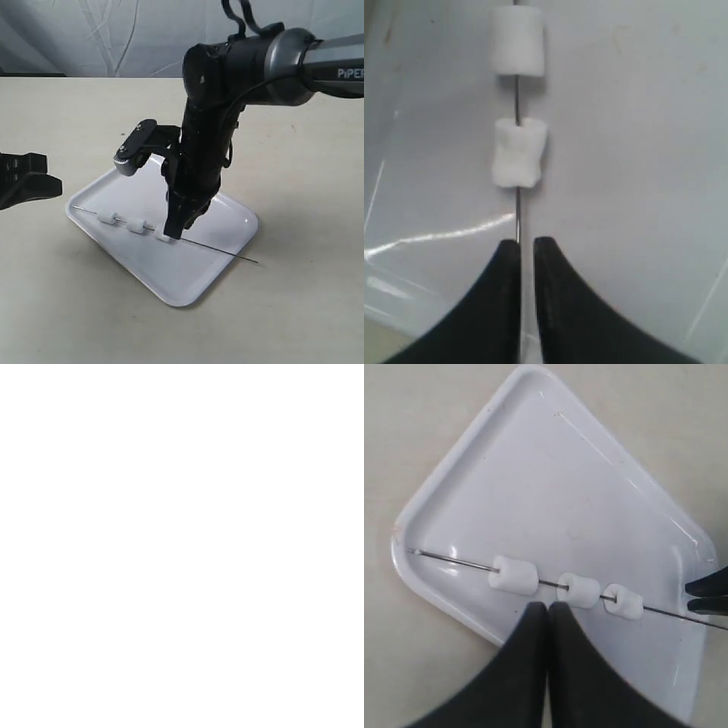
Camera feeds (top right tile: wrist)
Input: Am I, at my fingertips, closer than 0.11 m to the skewer at (518, 216)?
Output: Yep
